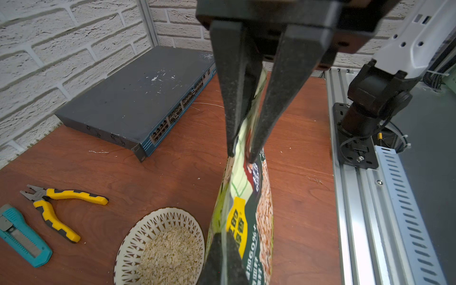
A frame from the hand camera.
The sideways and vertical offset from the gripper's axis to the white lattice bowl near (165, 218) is 9.4 cm left and 12.0 cm down.
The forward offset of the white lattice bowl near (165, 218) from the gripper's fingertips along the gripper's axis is 11.6 cm.
